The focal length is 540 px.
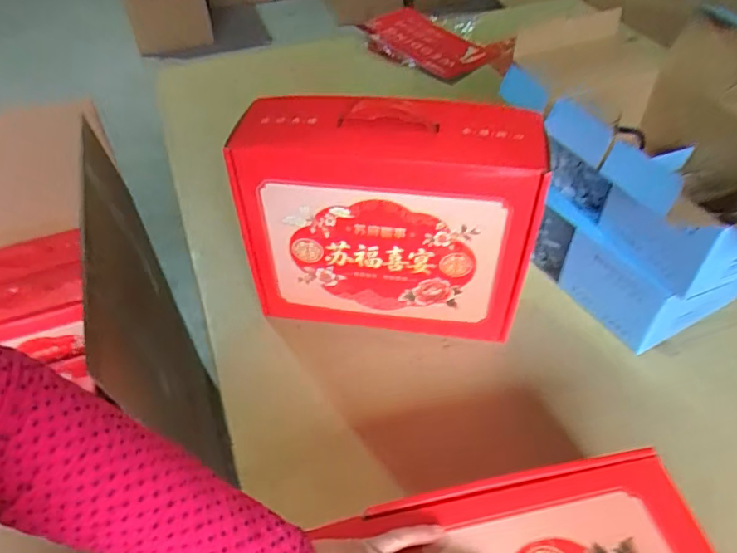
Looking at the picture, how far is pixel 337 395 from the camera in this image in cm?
66.7

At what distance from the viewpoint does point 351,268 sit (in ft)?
2.173

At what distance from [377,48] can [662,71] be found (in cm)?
69.5

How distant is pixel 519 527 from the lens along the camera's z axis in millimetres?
454

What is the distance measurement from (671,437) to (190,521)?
53.4 cm

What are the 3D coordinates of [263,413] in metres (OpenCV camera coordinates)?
(-0.126, 0.163, 0.649)

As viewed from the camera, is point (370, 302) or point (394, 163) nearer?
point (394, 163)

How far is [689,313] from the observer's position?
2.264 ft

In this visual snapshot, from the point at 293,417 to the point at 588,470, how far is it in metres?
0.329

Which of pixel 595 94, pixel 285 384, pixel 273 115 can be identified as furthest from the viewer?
pixel 595 94

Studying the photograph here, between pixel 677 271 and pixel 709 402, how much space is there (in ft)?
0.550

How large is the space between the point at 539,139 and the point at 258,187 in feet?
0.998

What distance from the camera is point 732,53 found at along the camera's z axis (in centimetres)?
66.8

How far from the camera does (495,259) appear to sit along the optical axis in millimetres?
618

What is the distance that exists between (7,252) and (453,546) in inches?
38.91

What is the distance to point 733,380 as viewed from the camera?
0.655 m

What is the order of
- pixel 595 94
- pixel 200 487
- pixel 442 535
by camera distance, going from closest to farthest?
pixel 200 487
pixel 442 535
pixel 595 94

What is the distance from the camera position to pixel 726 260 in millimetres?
589

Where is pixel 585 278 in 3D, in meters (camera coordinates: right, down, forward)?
(0.293, 0.003, 0.731)

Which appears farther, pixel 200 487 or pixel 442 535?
pixel 442 535

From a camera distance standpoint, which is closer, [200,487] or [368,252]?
[200,487]

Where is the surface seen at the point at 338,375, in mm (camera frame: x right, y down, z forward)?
(-38, 125, 683)

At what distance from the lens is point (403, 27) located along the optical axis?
52.94 inches
